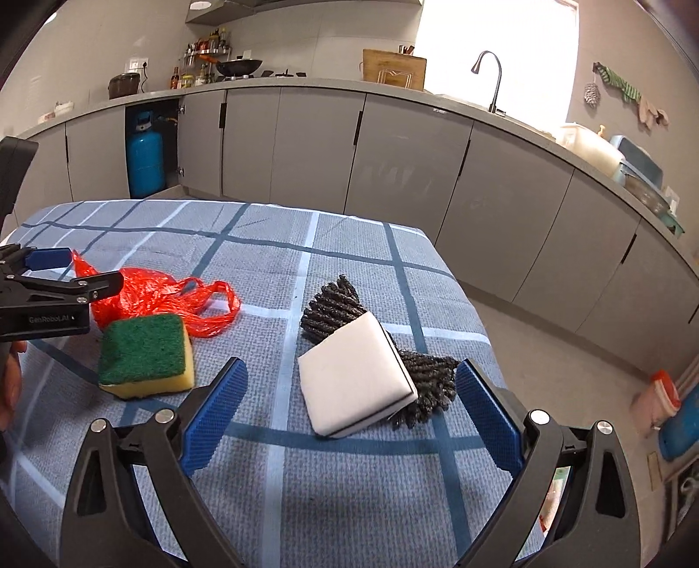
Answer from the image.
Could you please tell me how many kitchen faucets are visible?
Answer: There is one kitchen faucet visible.
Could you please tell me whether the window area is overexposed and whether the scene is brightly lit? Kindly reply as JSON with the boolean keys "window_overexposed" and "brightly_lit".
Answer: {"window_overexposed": true, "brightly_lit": true}
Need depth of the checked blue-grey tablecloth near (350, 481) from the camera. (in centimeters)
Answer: 12.4
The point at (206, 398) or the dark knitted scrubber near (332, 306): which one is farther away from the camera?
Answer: dark knitted scrubber near (332, 306)
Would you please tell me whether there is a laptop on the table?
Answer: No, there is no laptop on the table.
